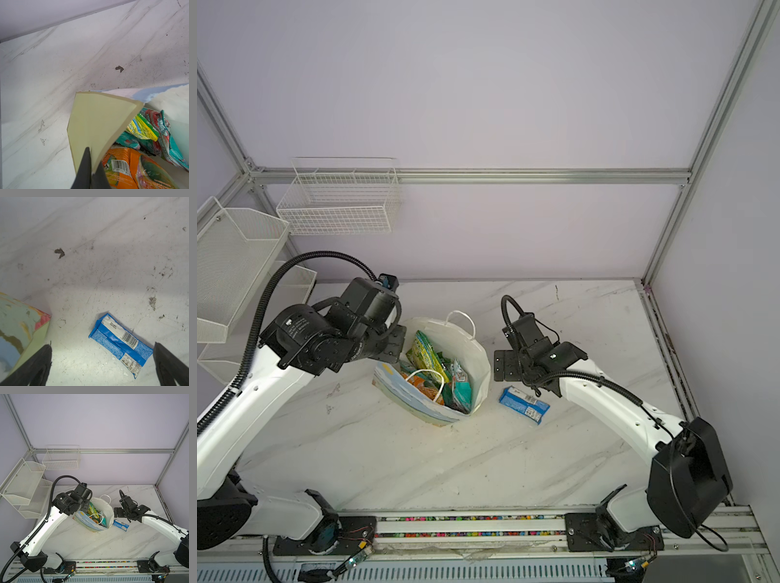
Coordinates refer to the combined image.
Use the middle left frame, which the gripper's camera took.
Is the fingertip distance to the small blue packet @ [121, 344] shorter than 7 cm? Format: JSON
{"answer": false}
